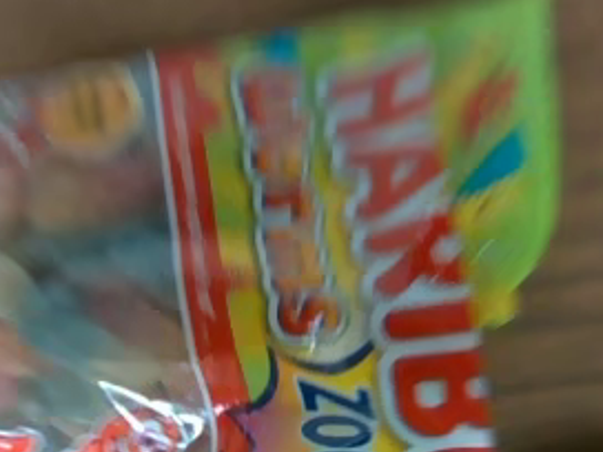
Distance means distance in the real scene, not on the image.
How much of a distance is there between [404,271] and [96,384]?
70mm

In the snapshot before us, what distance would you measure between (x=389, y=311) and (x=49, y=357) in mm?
74

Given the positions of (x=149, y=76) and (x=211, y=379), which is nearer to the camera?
(x=211, y=379)

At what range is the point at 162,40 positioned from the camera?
7.44 inches

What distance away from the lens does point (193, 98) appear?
0.17m

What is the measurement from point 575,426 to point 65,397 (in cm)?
12.3

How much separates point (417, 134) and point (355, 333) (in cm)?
4.8

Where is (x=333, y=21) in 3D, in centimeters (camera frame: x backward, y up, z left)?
(-19.1, 5.2, -0.7)

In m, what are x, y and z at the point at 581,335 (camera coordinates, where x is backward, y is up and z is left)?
(-0.185, -0.027, -0.068)

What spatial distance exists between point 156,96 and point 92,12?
0.122 feet

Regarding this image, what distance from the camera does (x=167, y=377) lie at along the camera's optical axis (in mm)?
151

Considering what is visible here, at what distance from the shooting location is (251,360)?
15.2 centimetres

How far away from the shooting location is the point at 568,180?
191mm

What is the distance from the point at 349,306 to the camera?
0.15 m

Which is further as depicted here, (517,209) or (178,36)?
(178,36)

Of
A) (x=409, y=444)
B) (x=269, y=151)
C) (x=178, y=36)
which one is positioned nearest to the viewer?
(x=409, y=444)

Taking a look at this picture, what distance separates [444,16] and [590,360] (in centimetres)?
9.1

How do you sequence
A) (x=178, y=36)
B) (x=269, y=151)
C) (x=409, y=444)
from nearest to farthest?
(x=409, y=444) < (x=269, y=151) < (x=178, y=36)

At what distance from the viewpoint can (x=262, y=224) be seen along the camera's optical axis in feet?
0.53

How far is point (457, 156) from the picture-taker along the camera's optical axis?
6.58 inches

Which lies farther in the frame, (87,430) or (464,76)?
(464,76)

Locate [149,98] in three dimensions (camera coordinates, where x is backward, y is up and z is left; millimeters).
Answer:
(-171, 30, 37)

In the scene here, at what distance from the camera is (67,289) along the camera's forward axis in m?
0.15
